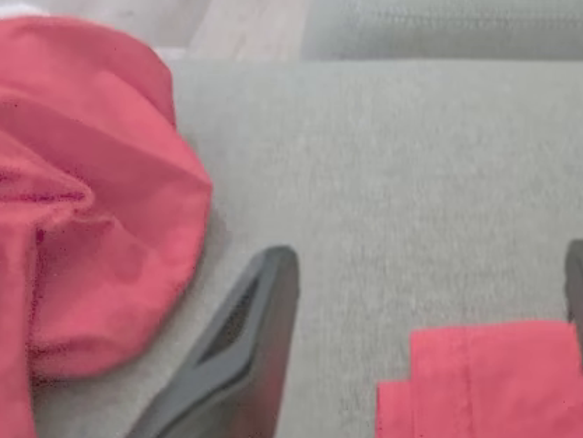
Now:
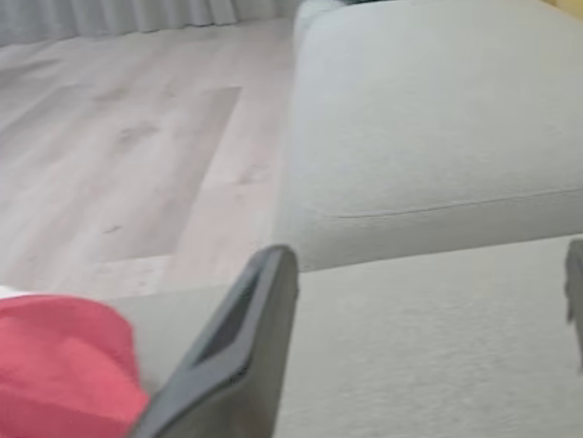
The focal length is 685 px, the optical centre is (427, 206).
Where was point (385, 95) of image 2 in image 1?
out of view
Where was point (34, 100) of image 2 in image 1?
out of view
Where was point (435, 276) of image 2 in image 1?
[496, 77]
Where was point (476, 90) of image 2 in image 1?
out of view
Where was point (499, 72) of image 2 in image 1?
out of view
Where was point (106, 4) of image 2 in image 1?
out of view
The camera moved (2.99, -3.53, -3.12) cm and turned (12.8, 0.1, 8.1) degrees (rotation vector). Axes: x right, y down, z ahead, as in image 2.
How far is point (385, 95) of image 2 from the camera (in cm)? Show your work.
Same point in image 1: out of view, so can't triangulate
Depth by eye ≈ 85.4 cm
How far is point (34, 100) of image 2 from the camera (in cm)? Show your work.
Same point in image 1: out of view, so can't triangulate
Depth by eye ≈ 245.9 cm
